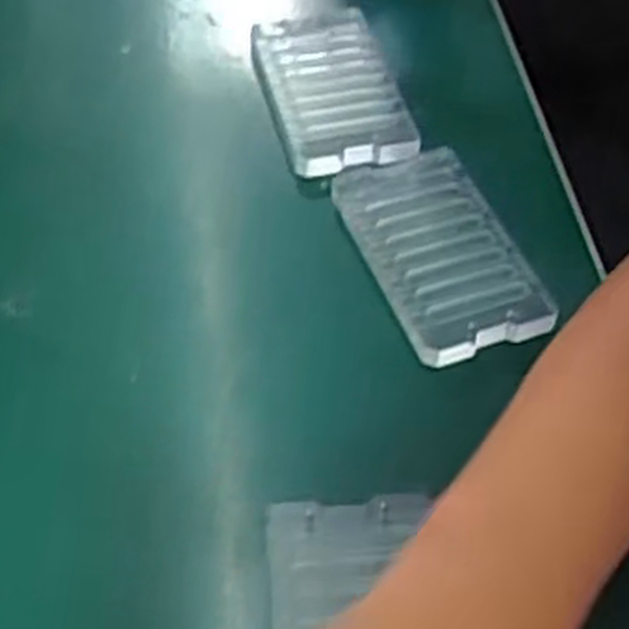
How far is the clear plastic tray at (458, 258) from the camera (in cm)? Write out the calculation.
Edges: (366, 165), (472, 357)
Real size ≈ 10.8 cm
Size in pixels = √((472 − 366)² + (357 − 165)²) = 219 px
Focal length ≈ 1050 px
Depth = focal length × real size ÷ size in pixels = 1050 × 10.8 ÷ 219 = 51.8 cm
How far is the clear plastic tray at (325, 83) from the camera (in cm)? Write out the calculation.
Edges: (308, 15), (362, 166)
Real size ≈ 9.0 cm
Size in pixels = √((362 − 308)² + (166 − 15)²) = 160 px
Depth = focal length × real size ÷ size in pixels = 1050 × 9.0 ÷ 160 = 59.1 cm
